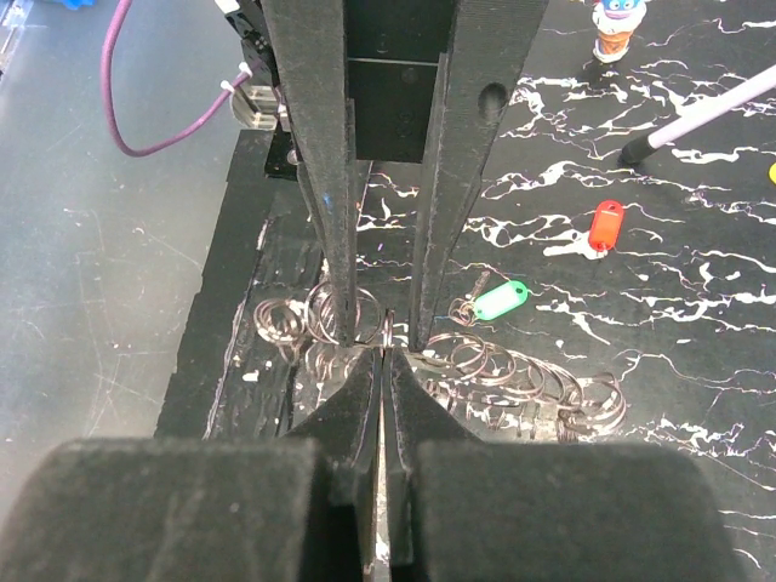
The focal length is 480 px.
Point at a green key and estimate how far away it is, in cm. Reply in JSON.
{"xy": [511, 296], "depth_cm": 41.0}
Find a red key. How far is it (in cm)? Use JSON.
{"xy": [610, 212], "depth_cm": 41.4}
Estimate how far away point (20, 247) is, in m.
0.539
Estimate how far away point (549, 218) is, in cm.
42.6
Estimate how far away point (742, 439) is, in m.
0.351
